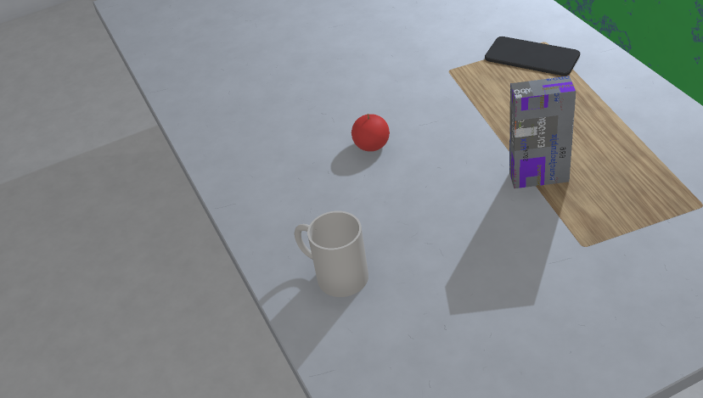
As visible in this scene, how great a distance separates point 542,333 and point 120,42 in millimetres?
1107

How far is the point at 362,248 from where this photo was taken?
1219 mm

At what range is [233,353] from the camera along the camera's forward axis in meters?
2.260

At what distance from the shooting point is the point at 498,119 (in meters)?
1.496

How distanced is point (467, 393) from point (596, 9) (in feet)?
4.097

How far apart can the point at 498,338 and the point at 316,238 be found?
0.289 metres

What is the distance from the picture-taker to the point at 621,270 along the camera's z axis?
1.225 m

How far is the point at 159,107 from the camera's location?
5.368 ft

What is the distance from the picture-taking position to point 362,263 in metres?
1.230

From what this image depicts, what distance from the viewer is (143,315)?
2390 millimetres

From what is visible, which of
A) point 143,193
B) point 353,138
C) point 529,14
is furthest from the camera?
point 143,193

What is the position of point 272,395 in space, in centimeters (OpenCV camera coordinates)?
(-19.5, 48.2, 215.3)

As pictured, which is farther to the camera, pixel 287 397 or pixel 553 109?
pixel 287 397

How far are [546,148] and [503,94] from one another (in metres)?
0.255

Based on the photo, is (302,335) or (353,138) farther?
(353,138)

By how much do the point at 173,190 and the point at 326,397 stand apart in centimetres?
173.2

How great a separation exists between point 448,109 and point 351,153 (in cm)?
19.6

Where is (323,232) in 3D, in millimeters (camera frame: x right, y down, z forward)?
(-41, 47, 1250)

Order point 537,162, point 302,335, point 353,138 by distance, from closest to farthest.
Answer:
point 302,335, point 537,162, point 353,138

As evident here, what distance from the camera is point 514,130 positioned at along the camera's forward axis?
4.221 ft

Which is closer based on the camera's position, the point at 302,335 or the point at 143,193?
the point at 302,335

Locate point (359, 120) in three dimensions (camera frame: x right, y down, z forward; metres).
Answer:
(0.013, -0.131, 1.448)

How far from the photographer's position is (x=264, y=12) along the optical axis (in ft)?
6.042
